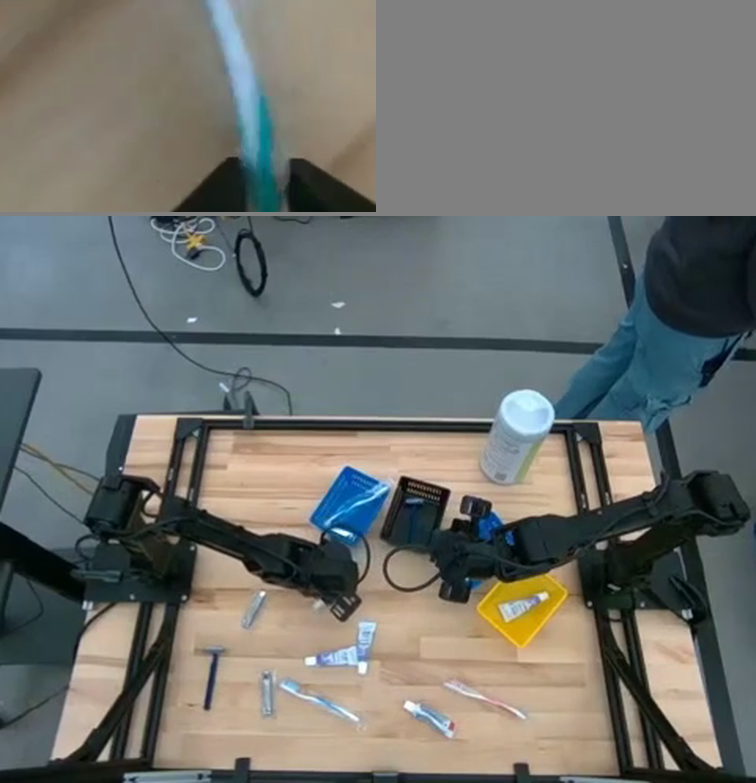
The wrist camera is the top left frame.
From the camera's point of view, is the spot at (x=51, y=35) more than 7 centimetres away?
Yes
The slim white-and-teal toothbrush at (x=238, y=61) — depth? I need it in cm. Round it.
The depth is 11 centimetres.
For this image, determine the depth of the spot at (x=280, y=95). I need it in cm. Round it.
12 centimetres.
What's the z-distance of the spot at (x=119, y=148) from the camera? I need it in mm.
Roughly 114 millimetres.
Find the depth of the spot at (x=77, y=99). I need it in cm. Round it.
It's 11 centimetres away.
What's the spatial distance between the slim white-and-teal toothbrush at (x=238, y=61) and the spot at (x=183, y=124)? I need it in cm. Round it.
Roughly 2 centimetres in a straight line.
